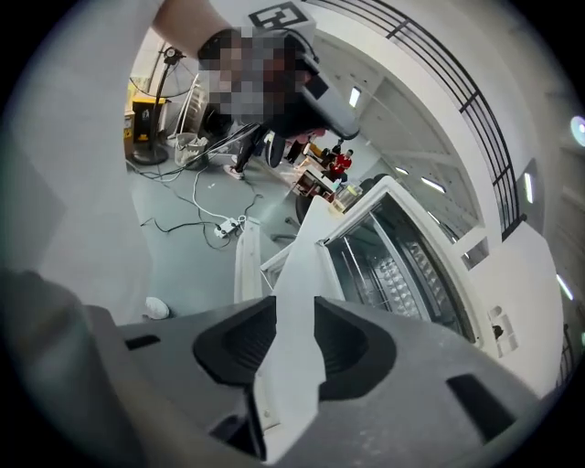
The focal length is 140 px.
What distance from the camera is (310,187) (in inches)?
101.98

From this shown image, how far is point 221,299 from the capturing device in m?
0.764

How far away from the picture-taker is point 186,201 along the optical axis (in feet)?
3.340

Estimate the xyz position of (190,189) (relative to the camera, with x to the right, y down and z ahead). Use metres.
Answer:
(-0.998, -0.388, 1.118)

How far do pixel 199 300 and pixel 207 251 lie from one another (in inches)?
13.72

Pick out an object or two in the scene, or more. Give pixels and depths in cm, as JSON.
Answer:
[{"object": "oven", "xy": [392, 266], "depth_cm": 41.9}]

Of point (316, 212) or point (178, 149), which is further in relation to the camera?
point (178, 149)

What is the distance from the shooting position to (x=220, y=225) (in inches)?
42.19

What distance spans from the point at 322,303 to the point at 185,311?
0.917 meters

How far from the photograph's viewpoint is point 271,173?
245.1cm

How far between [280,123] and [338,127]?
0.248ft

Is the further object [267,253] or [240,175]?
[240,175]

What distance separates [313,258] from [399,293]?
0.328 meters

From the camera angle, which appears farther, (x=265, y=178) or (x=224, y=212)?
(x=265, y=178)

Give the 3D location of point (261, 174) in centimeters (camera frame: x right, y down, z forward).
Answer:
(-53.5, -93.6, 218.4)

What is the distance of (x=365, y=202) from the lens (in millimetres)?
298

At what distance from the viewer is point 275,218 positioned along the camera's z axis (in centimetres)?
163.1

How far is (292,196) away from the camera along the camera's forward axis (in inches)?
90.47
